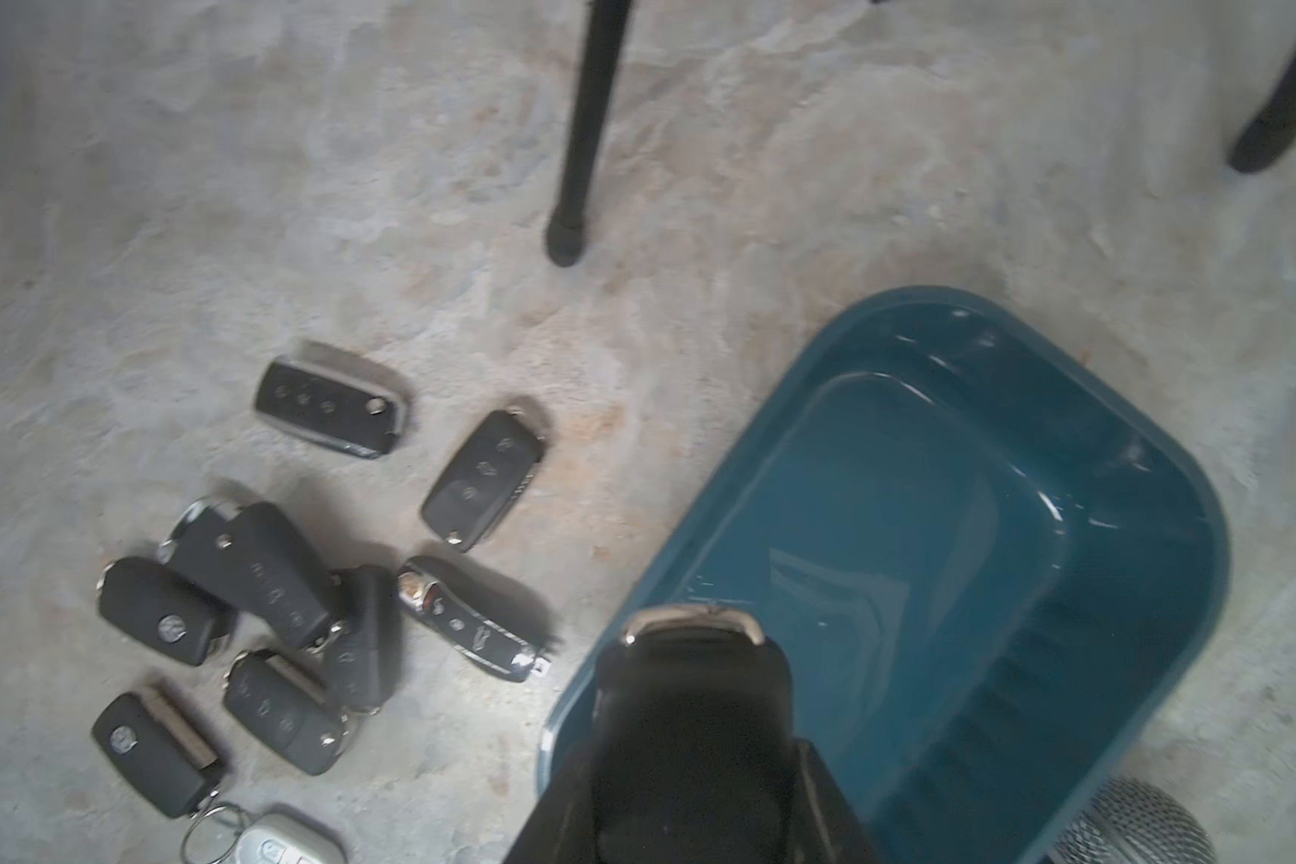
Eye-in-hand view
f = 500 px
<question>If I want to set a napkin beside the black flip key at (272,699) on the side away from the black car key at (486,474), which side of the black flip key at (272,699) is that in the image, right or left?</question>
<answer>left</answer>
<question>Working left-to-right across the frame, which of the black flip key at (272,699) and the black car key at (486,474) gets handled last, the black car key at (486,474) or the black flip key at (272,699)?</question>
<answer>the black car key</answer>
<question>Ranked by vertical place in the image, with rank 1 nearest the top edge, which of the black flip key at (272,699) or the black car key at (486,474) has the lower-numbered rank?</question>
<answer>the black car key</answer>
